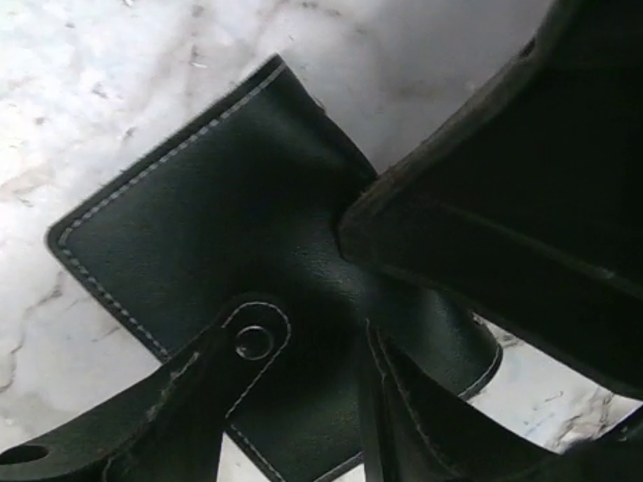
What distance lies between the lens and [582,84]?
9.1cm

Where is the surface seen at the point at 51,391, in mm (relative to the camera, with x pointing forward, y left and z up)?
(173, 78, -43)

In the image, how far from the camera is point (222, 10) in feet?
0.494

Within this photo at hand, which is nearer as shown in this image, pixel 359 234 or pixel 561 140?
pixel 561 140

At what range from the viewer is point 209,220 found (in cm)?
15.4

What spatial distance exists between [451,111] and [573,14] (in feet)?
0.284

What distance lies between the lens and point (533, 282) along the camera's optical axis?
0.124 meters

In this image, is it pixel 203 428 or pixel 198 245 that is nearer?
pixel 203 428

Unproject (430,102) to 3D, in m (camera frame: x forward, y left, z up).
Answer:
(0.164, -0.029, 0.037)

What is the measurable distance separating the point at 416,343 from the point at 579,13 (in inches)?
4.27

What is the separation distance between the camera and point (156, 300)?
157 millimetres

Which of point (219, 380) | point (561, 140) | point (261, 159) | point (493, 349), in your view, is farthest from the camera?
point (493, 349)

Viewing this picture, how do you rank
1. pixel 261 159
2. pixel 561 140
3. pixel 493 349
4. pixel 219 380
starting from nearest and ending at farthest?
1. pixel 561 140
2. pixel 219 380
3. pixel 261 159
4. pixel 493 349

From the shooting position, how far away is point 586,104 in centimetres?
9.3

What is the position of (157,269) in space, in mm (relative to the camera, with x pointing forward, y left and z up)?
(155, 42, -7)

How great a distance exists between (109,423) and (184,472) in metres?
0.016

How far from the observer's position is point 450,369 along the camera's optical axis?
0.174 m

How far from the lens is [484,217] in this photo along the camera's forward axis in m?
0.122

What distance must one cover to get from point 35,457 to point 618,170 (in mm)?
93

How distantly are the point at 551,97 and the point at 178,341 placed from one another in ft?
0.359

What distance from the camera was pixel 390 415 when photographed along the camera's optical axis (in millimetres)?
93

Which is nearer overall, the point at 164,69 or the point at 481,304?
the point at 481,304

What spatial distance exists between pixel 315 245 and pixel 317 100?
3.8 cm
